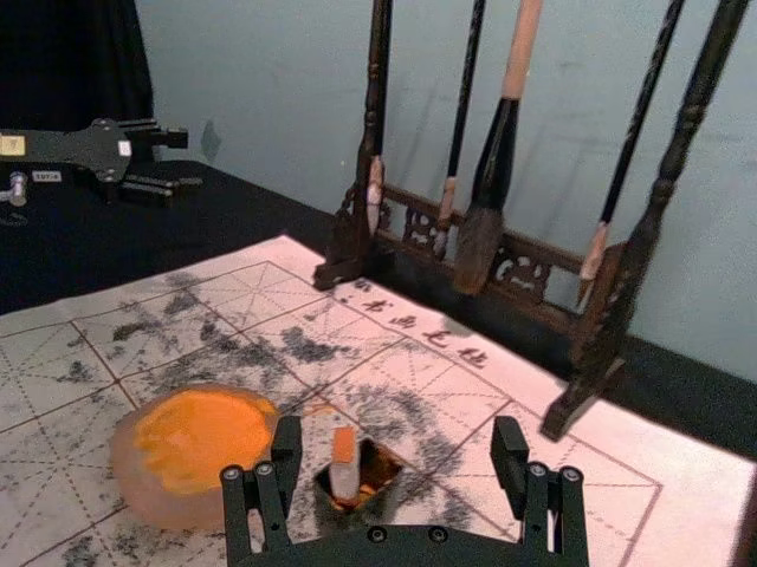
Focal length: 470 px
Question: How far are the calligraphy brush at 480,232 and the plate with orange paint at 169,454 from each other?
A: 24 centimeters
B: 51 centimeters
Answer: A: 24 centimeters

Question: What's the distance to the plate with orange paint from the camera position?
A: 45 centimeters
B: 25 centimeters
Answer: B: 25 centimeters

